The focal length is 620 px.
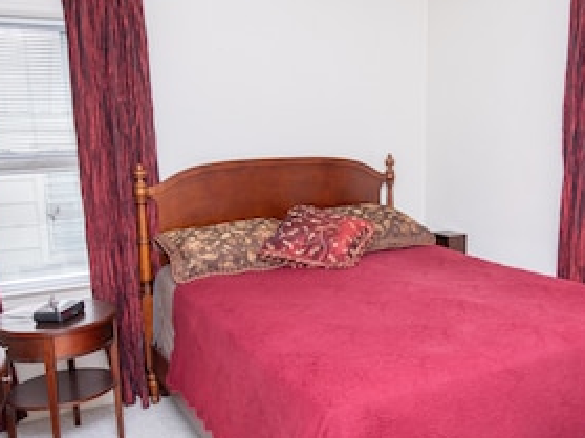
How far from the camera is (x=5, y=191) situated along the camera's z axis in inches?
142

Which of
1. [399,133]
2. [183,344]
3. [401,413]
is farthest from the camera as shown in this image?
[399,133]

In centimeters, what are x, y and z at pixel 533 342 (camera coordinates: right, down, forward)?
(86, 44, 208)

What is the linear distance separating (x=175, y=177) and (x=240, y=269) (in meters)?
0.75

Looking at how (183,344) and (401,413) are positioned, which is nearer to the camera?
(401,413)

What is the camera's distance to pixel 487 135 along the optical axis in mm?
4000

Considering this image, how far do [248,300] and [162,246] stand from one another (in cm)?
96

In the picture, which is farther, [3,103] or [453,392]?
[3,103]

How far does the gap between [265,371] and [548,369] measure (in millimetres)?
966

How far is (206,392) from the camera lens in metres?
2.69

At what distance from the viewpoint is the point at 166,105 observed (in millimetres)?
3811

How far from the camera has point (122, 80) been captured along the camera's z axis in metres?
3.56

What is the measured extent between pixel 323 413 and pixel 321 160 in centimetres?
259

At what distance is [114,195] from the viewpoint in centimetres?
359

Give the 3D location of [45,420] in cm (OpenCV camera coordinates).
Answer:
(-133, 111, 363)

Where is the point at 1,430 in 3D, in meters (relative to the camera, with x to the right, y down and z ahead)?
(-1.47, 1.10, 3.44)

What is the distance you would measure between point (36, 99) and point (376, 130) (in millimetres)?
2164

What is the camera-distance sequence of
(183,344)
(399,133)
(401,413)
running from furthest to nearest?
(399,133) → (183,344) → (401,413)

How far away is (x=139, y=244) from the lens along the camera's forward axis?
12.0 ft

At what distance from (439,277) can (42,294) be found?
2201 mm

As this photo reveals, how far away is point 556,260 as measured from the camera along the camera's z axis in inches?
136

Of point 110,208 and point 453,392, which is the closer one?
point 453,392

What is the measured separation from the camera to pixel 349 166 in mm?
4268
